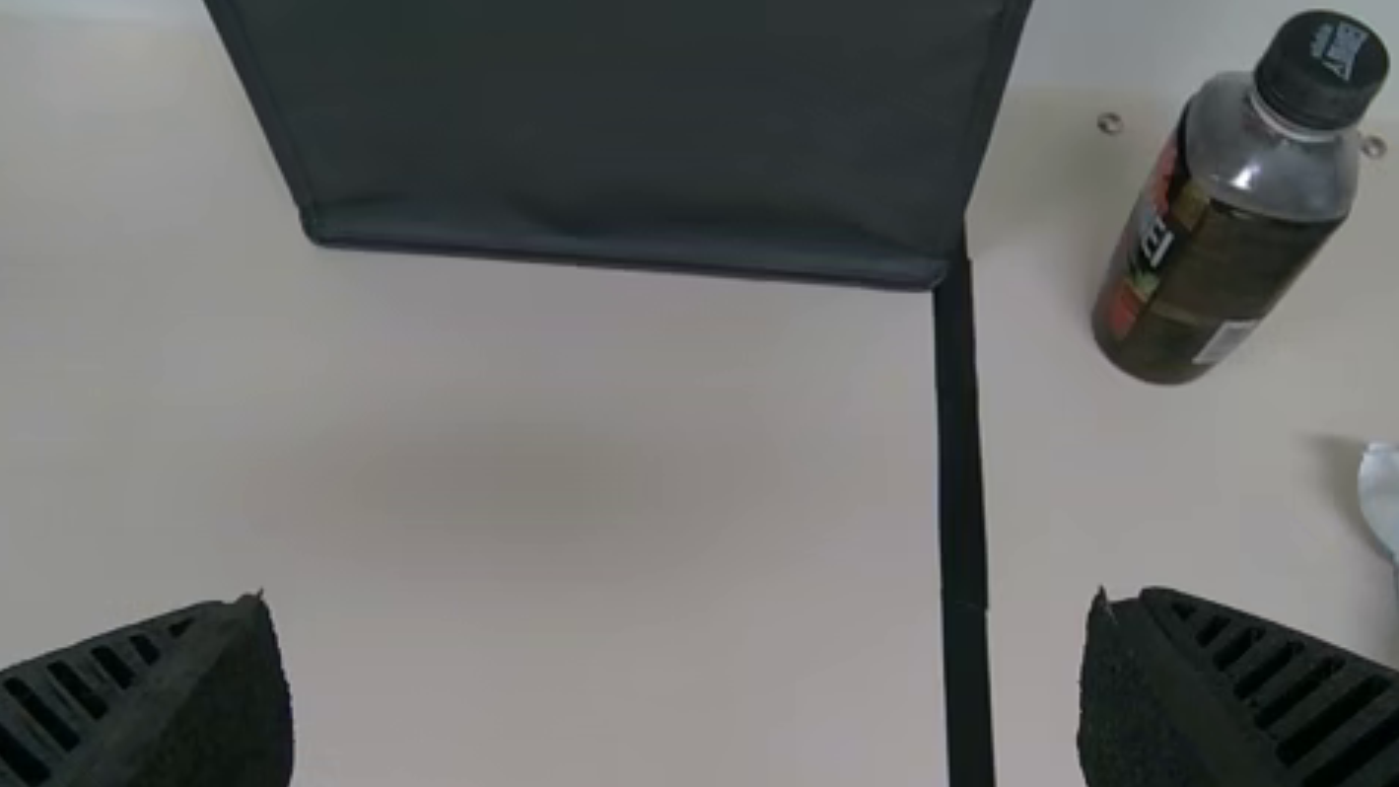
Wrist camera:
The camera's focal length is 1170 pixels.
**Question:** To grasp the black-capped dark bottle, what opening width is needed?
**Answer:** 6.9 cm

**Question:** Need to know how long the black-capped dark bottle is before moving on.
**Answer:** 16.5 cm

